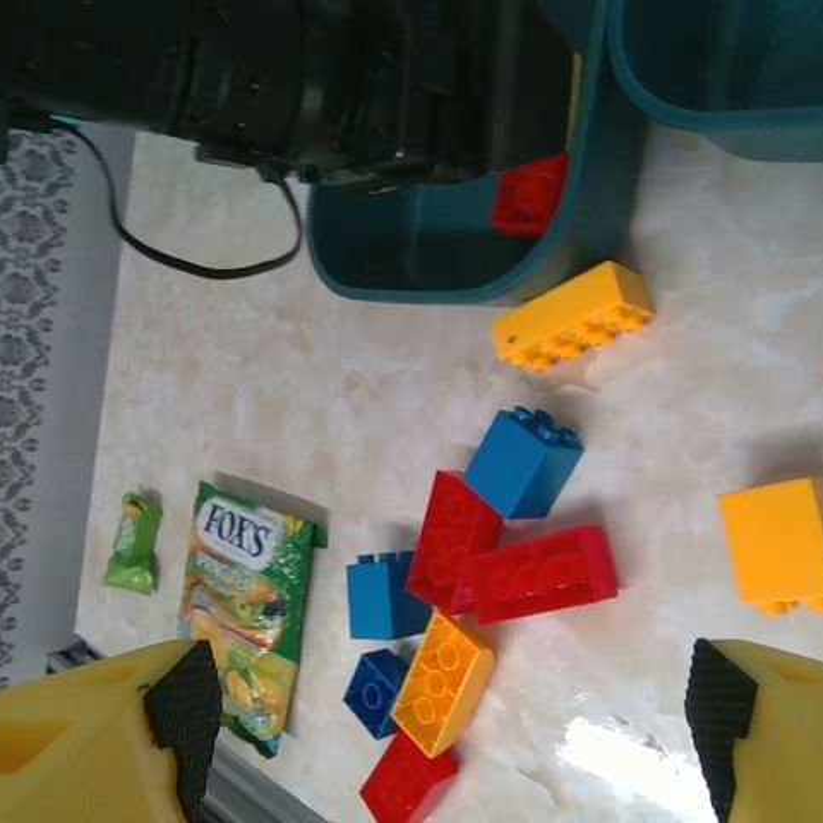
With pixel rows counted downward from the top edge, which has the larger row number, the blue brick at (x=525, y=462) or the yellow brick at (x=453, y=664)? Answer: the yellow brick
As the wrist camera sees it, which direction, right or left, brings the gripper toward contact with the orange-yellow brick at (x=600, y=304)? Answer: right
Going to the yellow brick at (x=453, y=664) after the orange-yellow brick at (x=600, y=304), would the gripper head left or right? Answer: left
